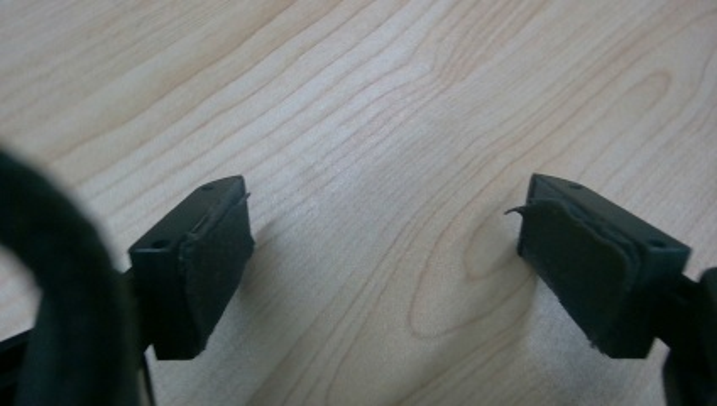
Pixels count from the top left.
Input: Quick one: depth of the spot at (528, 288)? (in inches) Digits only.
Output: 3.9
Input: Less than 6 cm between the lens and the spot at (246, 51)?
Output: Nope
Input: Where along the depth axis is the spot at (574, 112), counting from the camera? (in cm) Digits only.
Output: 12.3
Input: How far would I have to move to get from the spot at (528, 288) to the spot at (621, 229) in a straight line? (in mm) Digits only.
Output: 41
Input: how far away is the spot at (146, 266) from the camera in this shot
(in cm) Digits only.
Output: 5.8
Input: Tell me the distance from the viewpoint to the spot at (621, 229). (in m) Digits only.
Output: 0.063
